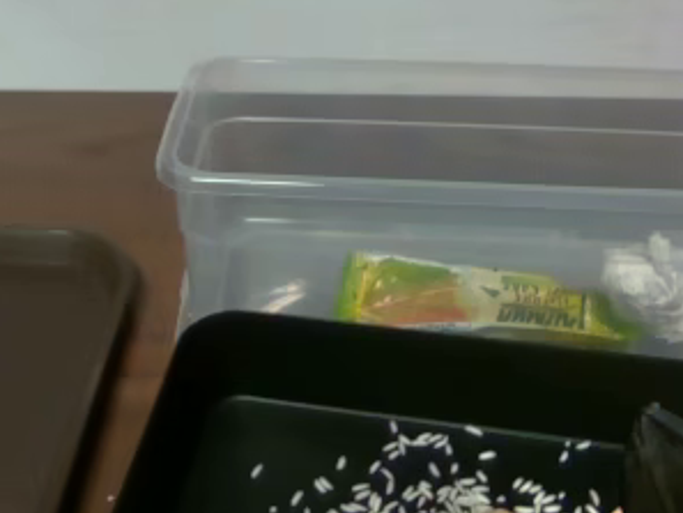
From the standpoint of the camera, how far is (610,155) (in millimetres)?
418

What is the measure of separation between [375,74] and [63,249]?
0.194m

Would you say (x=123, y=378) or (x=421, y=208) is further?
(x=123, y=378)

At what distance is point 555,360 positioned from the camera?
310mm

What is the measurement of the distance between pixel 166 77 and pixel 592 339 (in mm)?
397

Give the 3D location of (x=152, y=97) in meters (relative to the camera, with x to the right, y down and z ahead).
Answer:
(-0.153, -0.129, 0.585)

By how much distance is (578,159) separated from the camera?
1.375 ft

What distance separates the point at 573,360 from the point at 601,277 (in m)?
0.044

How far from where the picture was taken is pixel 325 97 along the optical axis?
388 mm

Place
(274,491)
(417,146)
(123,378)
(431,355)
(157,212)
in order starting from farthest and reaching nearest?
(157,212) → (417,146) → (123,378) → (431,355) → (274,491)

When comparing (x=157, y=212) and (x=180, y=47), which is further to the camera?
(x=180, y=47)

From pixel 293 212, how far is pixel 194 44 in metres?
0.339

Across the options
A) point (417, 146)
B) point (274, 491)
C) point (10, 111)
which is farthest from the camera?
point (10, 111)

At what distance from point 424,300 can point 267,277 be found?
0.226 ft

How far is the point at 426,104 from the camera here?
0.394 meters

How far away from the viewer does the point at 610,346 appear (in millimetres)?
346

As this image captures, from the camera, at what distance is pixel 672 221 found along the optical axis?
318mm

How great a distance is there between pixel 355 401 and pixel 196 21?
36.5 cm

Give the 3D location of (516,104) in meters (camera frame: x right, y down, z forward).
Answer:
(0.090, -0.079, 0.398)

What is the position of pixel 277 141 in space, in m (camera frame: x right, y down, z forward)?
(-0.035, -0.062, 0.399)

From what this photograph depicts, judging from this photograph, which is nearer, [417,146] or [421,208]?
[421,208]

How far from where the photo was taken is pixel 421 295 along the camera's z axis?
332 millimetres

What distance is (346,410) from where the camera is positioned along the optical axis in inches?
12.94
